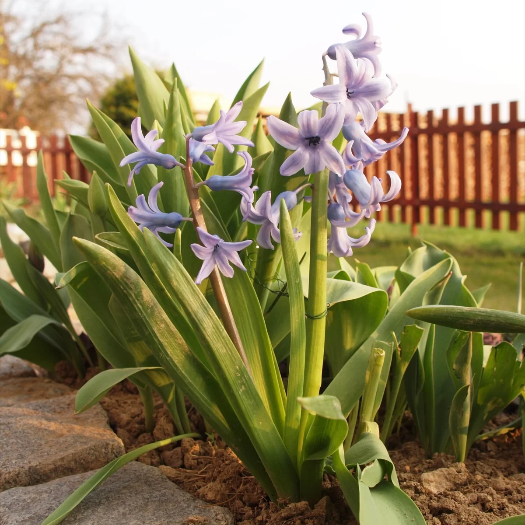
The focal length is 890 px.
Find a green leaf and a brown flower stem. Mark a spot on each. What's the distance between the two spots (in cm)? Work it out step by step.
Green leaf: at (295, 333), depth ≈ 61.7 cm
Brown flower stem: at (215, 272), depth ≈ 61.8 cm
Offset across the image ≈ 7.0 cm
Depth offset = 61.8 - 61.7 = 0.1 cm
Total distance = sqrt(offset across the image^2 + depth offset^2) = sqrt(7.0^2 + 0.1^2) = 7.0 cm
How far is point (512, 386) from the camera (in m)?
0.715
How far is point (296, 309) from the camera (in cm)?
61.2
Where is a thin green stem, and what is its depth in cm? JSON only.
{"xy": [315, 294], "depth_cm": 62.2}
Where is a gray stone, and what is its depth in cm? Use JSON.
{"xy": [444, 478], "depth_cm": 68.9}
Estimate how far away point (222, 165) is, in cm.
82.2
